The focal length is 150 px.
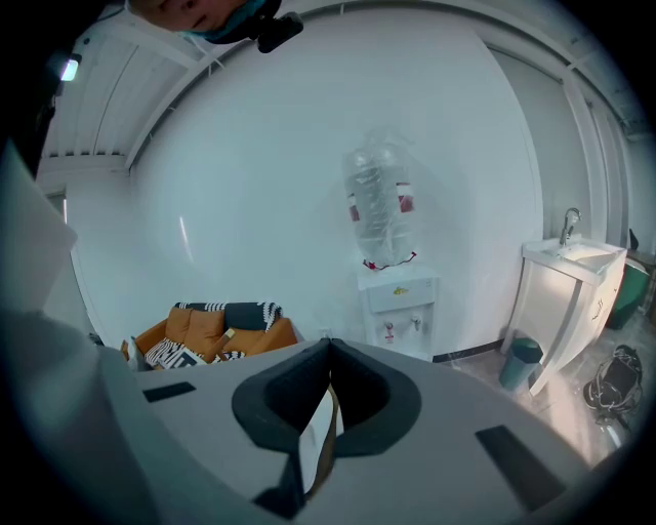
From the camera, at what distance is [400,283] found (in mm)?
496

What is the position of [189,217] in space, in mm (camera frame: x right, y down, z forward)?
(-1191, -388, 1009)

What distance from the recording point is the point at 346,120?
0.617 metres

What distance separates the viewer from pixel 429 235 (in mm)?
689

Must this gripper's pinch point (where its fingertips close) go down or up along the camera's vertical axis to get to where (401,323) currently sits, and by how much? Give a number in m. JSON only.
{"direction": "down", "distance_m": 0.186}

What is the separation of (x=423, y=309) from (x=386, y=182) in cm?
47.5

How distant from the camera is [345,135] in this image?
64.4 cm

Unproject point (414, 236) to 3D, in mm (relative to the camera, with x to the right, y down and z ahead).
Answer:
(314, -101, 526)

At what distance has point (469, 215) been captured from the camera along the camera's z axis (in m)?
0.610

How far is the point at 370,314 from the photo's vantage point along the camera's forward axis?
21.61 inches

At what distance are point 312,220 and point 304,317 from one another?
62.5 centimetres

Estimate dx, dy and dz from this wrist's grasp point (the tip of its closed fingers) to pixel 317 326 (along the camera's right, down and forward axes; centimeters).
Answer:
(-7.9, 37.3, 89.2)

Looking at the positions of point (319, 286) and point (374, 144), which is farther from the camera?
point (319, 286)

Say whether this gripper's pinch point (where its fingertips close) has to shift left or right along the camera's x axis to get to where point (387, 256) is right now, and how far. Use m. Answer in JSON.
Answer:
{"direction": "right", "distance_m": 0.226}

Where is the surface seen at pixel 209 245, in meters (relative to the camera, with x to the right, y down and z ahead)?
(-0.938, -0.141, 1.021)

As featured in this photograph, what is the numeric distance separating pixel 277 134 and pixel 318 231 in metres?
0.622

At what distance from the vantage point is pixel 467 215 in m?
0.613

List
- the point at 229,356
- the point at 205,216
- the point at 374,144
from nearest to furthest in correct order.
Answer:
the point at 374,144, the point at 229,356, the point at 205,216

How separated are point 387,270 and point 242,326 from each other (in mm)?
1060

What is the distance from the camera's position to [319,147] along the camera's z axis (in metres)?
0.687

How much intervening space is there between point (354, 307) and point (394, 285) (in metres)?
0.439

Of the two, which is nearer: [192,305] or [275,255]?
[275,255]

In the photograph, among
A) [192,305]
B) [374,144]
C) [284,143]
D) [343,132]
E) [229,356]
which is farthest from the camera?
[192,305]

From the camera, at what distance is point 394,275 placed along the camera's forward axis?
54.3 centimetres

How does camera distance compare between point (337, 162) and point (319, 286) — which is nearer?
point (337, 162)

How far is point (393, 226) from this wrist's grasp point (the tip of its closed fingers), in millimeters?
477

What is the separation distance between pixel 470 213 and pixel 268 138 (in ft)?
3.900
